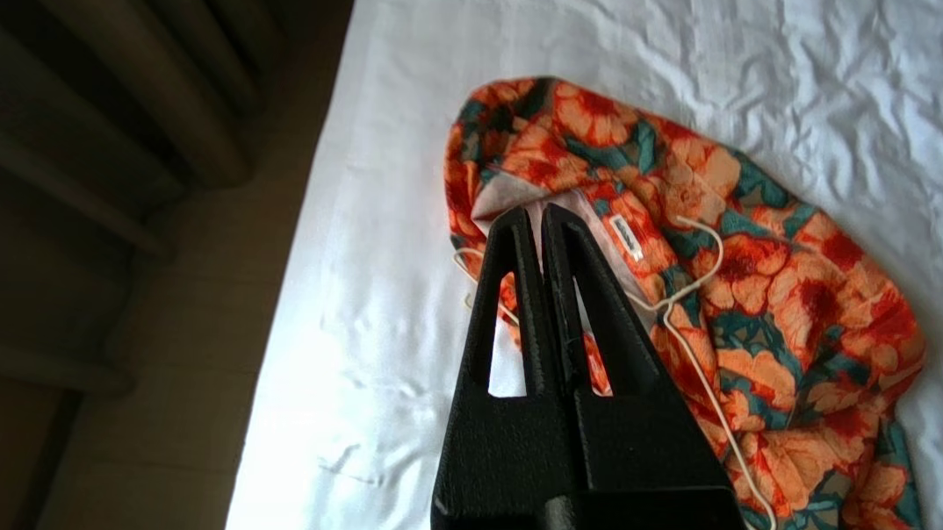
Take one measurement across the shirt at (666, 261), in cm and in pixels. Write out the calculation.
Physical size ≈ 59.9 cm
Endpoints: (475, 90), (917, 486)
Size in the image = sqrt((917 - 475)^2 + (486 - 90)^2) = 593 px
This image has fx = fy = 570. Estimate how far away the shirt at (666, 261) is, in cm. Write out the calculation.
Depth = focal length * physical size / size in the image = 570 * 59.9 / 593 = 57.6 cm
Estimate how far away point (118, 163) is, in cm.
130.7
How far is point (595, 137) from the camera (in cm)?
68.9
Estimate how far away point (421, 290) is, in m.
0.64
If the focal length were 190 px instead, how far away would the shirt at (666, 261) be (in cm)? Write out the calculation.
Depth = focal length * physical size / size in the image = 190 * 59.9 / 593 = 19.2 cm
